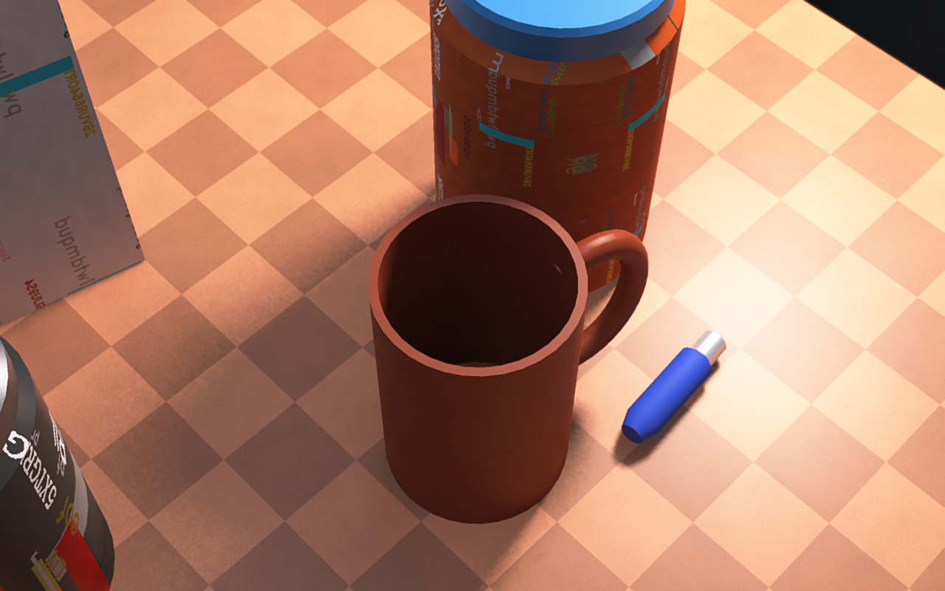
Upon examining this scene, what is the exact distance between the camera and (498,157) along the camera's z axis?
0.48 meters

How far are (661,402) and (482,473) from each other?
8.3cm

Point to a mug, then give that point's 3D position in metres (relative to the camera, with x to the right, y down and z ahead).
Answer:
(483, 315), at (0.004, 0.007, 0.505)

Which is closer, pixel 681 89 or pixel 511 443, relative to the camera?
pixel 511 443

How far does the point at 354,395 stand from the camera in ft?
1.74

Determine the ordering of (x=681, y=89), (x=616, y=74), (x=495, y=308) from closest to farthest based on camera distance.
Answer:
(x=616, y=74)
(x=495, y=308)
(x=681, y=89)

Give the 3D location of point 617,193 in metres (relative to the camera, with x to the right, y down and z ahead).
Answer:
(0.052, -0.037, 0.501)

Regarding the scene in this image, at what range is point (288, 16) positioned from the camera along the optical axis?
64.1cm

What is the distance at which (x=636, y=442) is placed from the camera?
1.686 ft

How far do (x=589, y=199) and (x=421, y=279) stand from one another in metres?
0.07

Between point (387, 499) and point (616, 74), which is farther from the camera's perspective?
point (387, 499)

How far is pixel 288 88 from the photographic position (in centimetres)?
61.7

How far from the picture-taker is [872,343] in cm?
54.3

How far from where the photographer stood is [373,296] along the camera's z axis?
0.43 metres

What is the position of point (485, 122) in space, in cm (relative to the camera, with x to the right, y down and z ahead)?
(0.4, -5.9, 46.9)

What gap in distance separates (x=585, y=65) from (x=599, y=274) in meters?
0.12

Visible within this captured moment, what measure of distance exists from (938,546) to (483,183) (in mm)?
208

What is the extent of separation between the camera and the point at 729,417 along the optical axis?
525 millimetres
